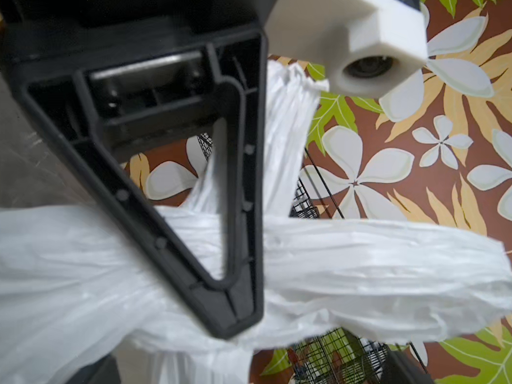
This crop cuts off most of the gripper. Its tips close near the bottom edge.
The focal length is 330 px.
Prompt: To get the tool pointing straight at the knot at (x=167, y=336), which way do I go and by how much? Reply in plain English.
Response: The horizontal and vertical correction to target the knot at (x=167, y=336) is 0.9 inches left and 0.5 inches up.

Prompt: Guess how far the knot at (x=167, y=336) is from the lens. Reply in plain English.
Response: The camera is separated from the knot at (x=167, y=336) by 3.5 inches.

